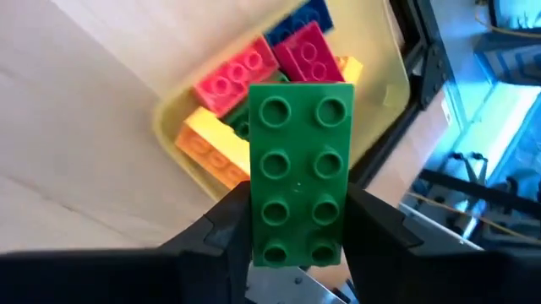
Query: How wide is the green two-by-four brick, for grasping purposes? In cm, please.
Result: 3.1 centimetres
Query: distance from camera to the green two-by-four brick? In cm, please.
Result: 8.8 centimetres
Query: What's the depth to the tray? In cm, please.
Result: 21.4 centimetres
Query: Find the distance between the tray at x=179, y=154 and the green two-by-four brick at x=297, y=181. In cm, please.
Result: 15.0 centimetres
